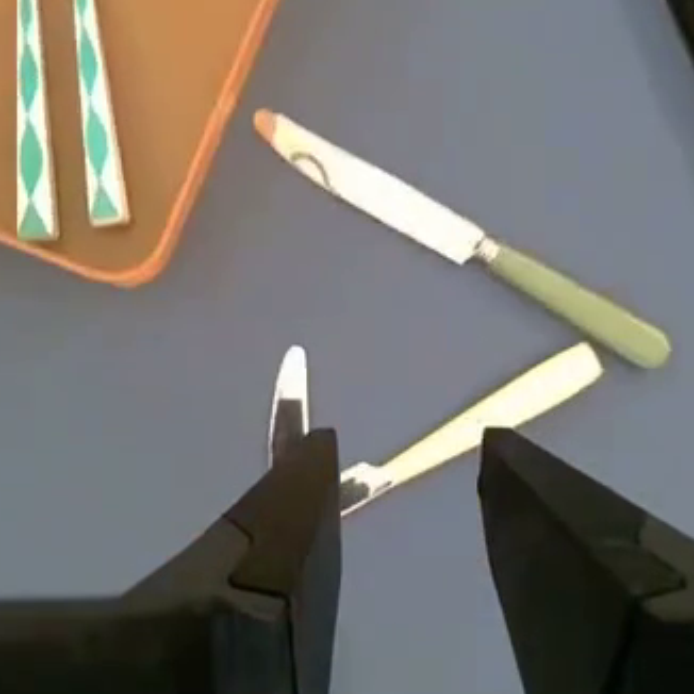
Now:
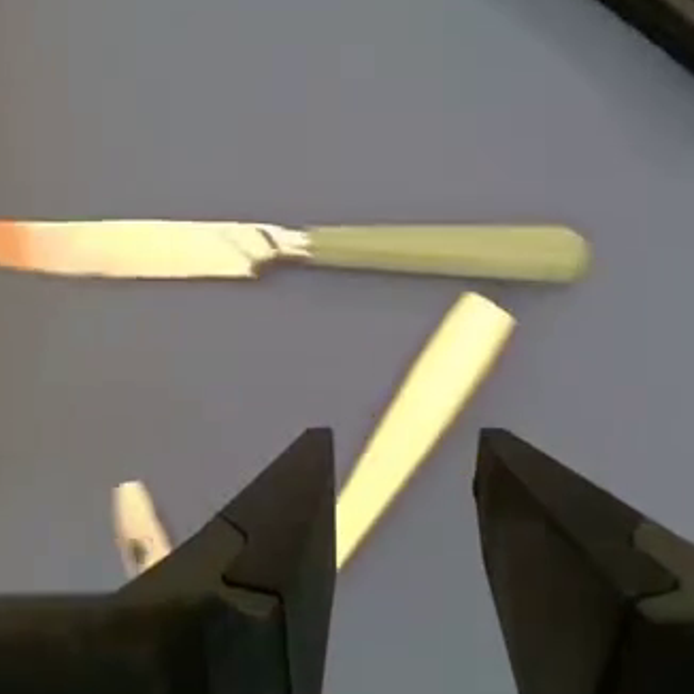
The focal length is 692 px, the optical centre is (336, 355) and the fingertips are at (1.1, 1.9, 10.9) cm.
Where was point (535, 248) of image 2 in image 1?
[636, 336]
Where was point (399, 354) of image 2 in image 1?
[507, 364]
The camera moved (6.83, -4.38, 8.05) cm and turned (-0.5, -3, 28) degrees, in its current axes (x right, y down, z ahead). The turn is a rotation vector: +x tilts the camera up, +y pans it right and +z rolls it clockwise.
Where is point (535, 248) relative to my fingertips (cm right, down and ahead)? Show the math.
Same point in image 1: (636, 336)
Lens distortion: small
Corrected for the turn = (636, 336) rotated by (0.5, 3, -28) degrees = (632, 179)
Parallax in x = 632 - 535 = 97 px
Pixels from centre = 632 - 336 = 296 px
Depth = (focal length * move right - pixels from centre * move ahead) / parallax = (692 * 6.83 - 296 * 8.05) / 97 = (4726.36 - 2382.8) / 97 = 2343.56 / 97 = 24.2 cm
Right of the camera = (x - centre x) * depth / focal length = (535 - 336) * 24.2 / 692 = 7.0 cm
Down from the camera = (y - centre y) * depth / focal length = (248 - 355) * 24.2 / 692 = -3.7 cm
From the fingertips = (right, down, depth) - fingertips = (7.0, -3.7, 24.2) - (1.1, 1.9, 10.9) = (5.9, -5.6, 13.3) cm
Between the fingers? no
